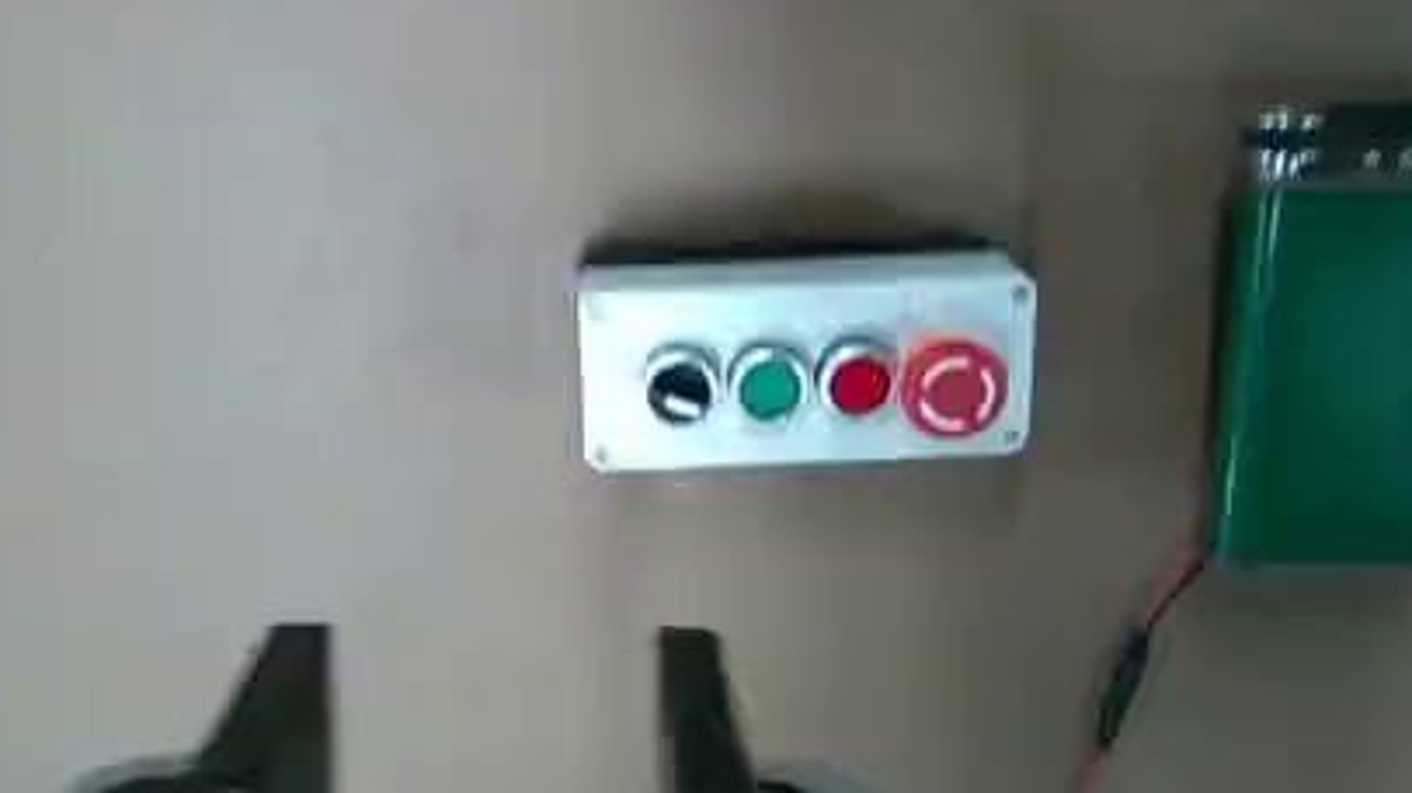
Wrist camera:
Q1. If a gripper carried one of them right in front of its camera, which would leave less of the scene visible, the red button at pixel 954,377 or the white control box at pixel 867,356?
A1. the white control box

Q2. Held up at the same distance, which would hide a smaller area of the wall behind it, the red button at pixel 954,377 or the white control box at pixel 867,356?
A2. the red button

